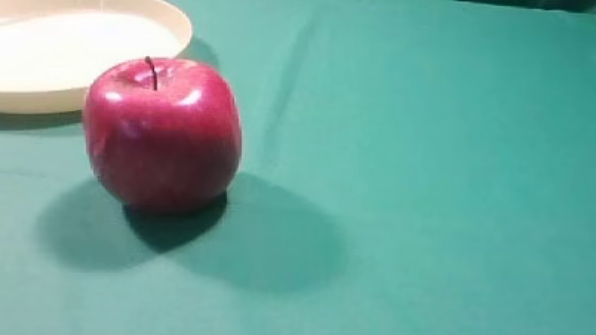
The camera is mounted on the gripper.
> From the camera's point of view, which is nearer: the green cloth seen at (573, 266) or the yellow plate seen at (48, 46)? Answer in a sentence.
The green cloth is the nearer one.
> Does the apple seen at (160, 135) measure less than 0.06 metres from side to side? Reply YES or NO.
NO
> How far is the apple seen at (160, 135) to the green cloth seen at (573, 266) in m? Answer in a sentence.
My estimate is 0.211 metres.
